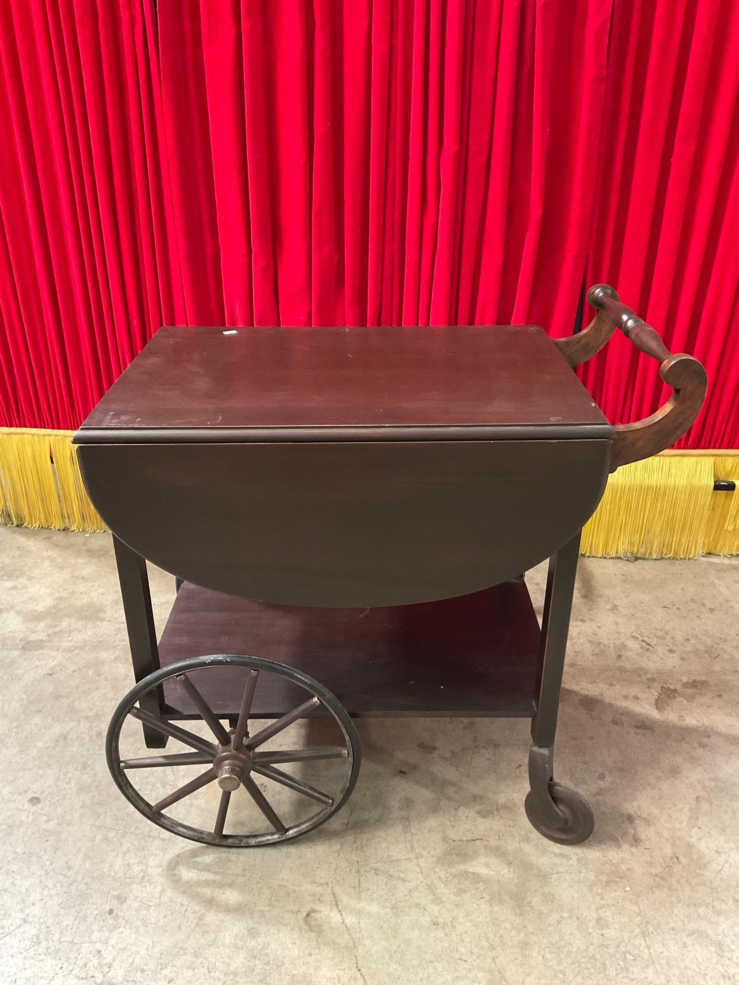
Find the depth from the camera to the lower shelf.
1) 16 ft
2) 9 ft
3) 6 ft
3
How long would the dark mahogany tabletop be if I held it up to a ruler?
2 ft
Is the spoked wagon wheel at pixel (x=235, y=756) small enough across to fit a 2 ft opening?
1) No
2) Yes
2
